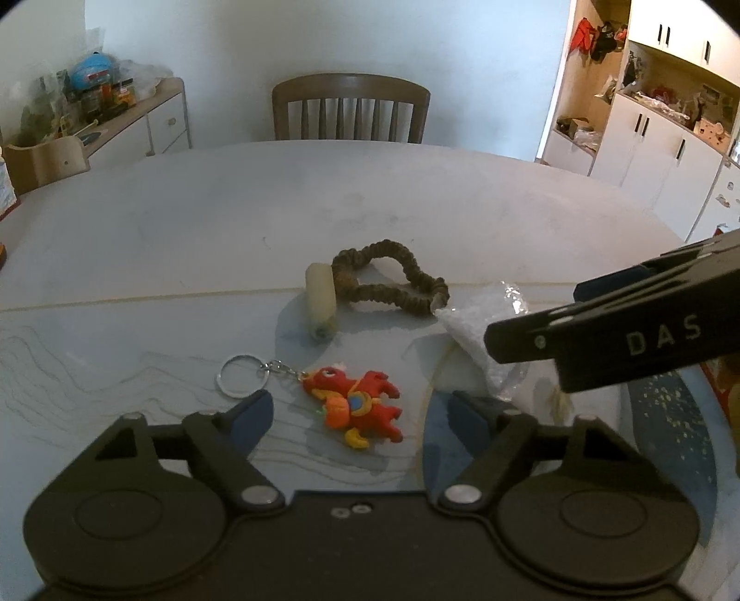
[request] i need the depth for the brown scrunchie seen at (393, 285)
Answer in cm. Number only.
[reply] 23.5
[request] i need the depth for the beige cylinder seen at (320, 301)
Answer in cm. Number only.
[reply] 19.2
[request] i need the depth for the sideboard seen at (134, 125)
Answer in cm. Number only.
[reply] 54.5
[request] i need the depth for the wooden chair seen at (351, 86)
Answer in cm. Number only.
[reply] 81.5
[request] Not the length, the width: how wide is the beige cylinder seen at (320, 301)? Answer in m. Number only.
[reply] 0.017
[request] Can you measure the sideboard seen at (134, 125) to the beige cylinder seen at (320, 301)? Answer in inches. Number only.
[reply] 28.4
